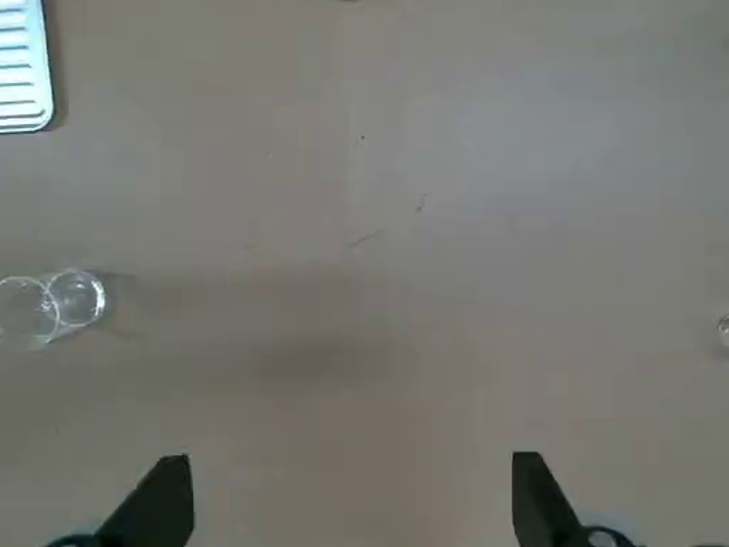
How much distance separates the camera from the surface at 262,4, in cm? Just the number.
59.8
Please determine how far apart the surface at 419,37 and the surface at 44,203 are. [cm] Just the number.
47.2
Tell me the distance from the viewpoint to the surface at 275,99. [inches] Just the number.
24.1
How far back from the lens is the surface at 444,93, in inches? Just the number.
23.5
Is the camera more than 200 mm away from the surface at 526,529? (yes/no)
No
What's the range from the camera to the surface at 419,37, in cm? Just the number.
59.0
